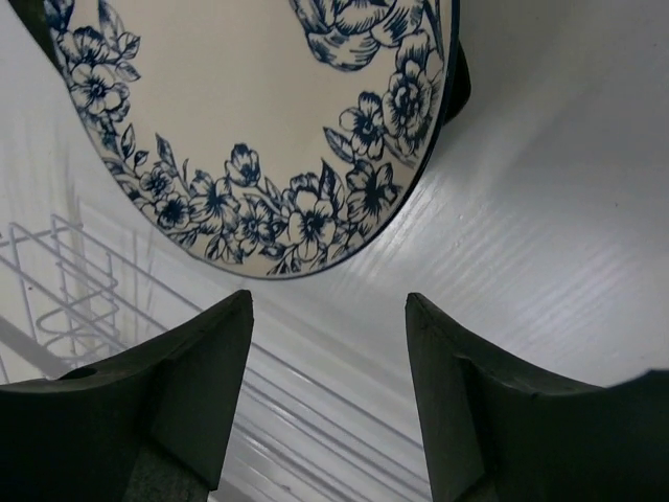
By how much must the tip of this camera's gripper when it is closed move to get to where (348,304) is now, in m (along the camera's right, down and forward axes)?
(0.009, 0.016, 0.102)

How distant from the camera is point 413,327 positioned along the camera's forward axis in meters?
0.129

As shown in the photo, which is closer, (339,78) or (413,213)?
(339,78)

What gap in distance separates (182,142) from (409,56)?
0.140m

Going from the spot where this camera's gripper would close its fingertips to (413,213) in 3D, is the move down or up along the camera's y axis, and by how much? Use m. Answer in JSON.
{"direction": "up", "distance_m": 0.036}

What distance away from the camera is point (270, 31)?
0.592 feet

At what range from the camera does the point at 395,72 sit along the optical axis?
143 mm

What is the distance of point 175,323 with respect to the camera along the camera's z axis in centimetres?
34.6

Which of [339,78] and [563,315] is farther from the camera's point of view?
[563,315]

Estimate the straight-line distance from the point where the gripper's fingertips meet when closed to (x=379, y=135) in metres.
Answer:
0.065

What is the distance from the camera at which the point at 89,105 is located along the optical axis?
0.226m

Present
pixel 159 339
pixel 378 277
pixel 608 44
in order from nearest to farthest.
pixel 159 339 → pixel 608 44 → pixel 378 277

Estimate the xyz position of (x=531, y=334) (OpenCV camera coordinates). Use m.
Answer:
(0.095, 0.044, 0.206)

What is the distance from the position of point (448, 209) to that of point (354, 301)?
0.084m

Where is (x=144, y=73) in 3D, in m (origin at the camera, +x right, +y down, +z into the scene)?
(-0.106, -0.093, 0.216)

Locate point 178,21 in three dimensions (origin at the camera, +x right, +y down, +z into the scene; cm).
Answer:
(-8.2, -11.3, 20.2)

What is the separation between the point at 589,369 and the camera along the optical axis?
201 millimetres

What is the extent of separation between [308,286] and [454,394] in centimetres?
18.3

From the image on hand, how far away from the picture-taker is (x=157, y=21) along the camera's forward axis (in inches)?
8.06

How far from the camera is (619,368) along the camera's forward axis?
7.64 inches

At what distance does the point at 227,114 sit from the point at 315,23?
0.224 ft

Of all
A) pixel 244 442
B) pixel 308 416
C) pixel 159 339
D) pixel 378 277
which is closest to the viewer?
pixel 159 339

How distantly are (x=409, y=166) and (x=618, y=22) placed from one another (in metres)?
0.087

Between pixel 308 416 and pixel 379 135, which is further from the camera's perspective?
pixel 308 416

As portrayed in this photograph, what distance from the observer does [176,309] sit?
33.4 cm

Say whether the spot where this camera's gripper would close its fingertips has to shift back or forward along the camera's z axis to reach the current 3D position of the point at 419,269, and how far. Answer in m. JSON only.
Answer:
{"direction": "forward", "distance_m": 0.069}

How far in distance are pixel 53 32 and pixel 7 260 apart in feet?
1.026
